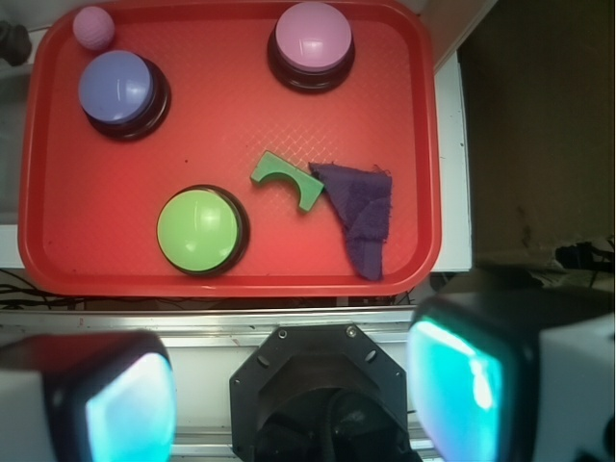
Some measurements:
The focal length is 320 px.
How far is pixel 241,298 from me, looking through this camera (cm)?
29.5 centimetres.
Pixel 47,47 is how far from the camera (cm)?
30.7 centimetres.
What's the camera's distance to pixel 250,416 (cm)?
25.0 centimetres.
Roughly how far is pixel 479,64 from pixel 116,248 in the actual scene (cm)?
41.3 centimetres.
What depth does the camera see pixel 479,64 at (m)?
0.314 metres.
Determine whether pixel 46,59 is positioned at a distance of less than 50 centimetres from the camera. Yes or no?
Yes.
